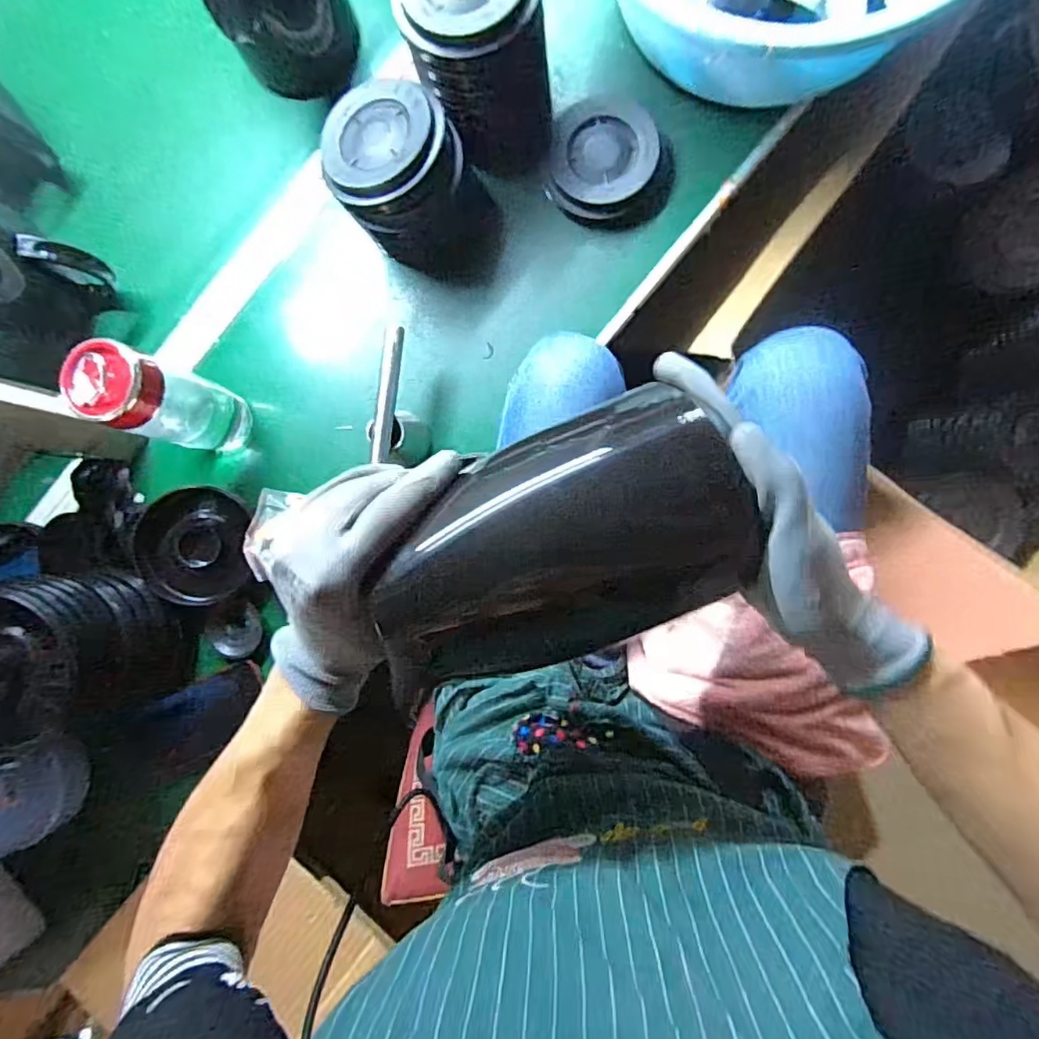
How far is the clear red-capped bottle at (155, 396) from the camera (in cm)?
53.3
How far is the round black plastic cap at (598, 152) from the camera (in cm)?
57.2
